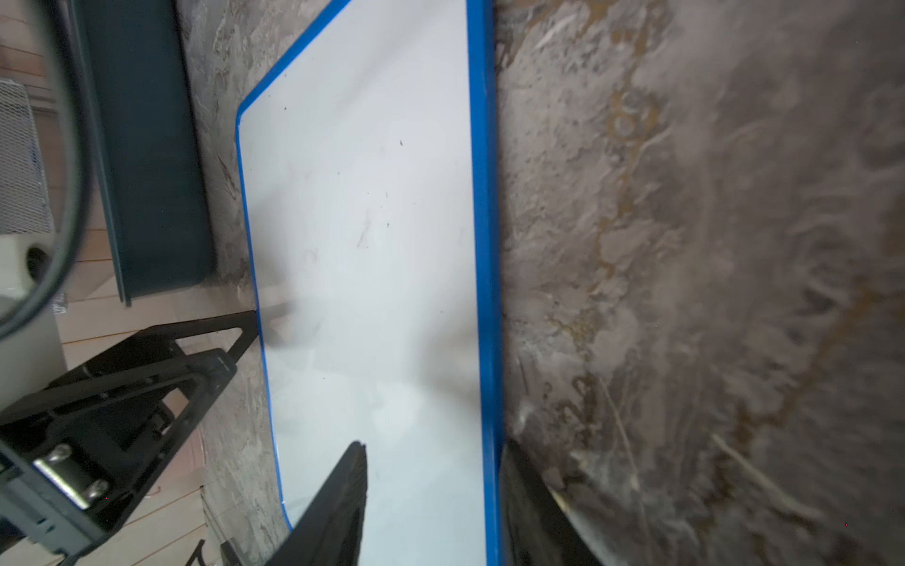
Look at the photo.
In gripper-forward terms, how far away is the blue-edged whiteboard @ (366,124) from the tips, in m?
To be level with the blue-edged whiteboard @ (366,124), the gripper must still advance 0.070 m.
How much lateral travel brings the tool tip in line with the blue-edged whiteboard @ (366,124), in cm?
Lining my fingers up with the blue-edged whiteboard @ (366,124) takes a sideways move of 2.7 cm to the left.
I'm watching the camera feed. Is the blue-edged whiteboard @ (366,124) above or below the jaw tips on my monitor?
In the photo, the blue-edged whiteboard @ (366,124) is above the jaw tips.
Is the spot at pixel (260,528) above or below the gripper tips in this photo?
In the photo, the spot at pixel (260,528) is below the gripper tips.
